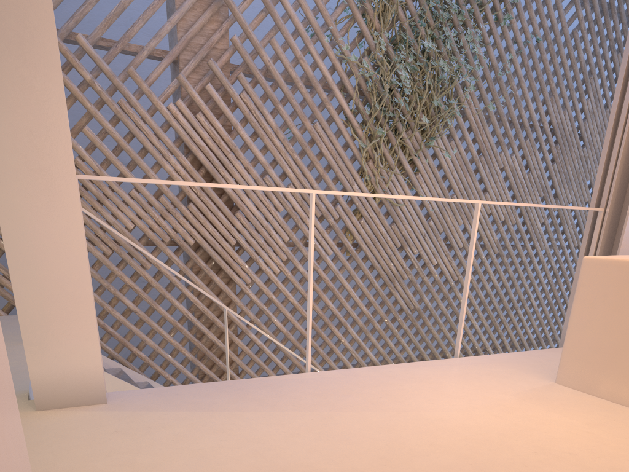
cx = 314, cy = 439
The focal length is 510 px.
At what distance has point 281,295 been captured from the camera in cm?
441

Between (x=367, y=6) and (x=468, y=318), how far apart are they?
200 centimetres

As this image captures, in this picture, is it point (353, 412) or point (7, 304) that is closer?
point (353, 412)

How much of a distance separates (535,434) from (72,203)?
1075 millimetres

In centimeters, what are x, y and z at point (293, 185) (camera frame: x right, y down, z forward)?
(-11, -137, 273)

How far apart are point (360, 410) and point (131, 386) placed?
119 cm

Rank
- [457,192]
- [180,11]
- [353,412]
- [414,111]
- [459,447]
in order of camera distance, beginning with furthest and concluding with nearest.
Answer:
[457,192] → [414,111] → [180,11] → [353,412] → [459,447]

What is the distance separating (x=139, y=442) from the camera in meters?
0.99

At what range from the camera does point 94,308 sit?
111 centimetres

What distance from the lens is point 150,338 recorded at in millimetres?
2610

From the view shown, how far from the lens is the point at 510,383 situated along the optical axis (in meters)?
1.45

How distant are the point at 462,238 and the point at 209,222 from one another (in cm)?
177

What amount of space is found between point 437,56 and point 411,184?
673 millimetres

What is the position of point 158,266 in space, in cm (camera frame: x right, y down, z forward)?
(-76, -84, 245)

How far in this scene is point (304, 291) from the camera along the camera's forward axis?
292cm

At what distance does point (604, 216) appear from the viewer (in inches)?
70.5

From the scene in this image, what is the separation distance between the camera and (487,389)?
1387 millimetres

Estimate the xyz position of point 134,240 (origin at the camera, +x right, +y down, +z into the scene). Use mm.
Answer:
(-839, -925, 2353)

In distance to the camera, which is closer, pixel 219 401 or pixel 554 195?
pixel 219 401

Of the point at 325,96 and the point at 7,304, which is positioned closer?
the point at 7,304

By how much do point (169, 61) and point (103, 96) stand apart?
0.36 m

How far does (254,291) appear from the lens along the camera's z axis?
4294mm

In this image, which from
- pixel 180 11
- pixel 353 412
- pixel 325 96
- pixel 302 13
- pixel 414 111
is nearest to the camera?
pixel 353 412
